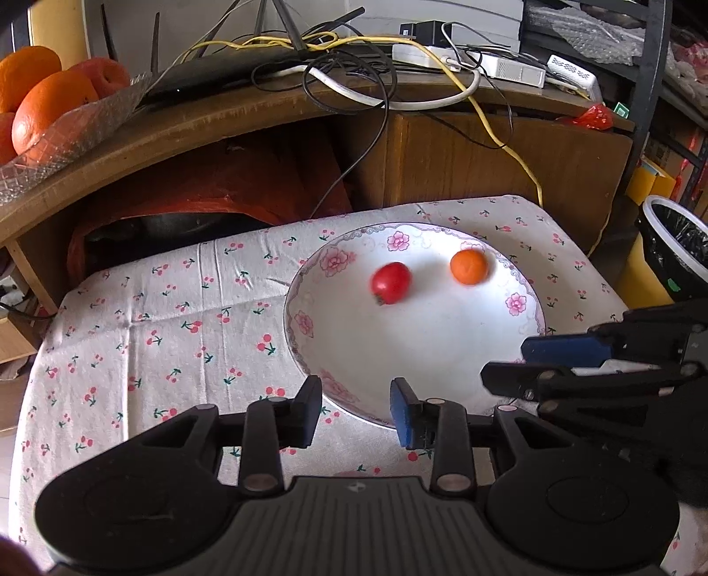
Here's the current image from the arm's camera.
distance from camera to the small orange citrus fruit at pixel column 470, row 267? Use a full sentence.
The camera is separated from the small orange citrus fruit at pixel column 470, row 267 by 9.8 inches.

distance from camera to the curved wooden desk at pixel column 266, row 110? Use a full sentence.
The camera is separated from the curved wooden desk at pixel column 266, row 110 by 8.5 inches.

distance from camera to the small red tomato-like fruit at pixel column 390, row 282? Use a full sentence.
The camera is separated from the small red tomato-like fruit at pixel column 390, row 282 by 9.7 inches.

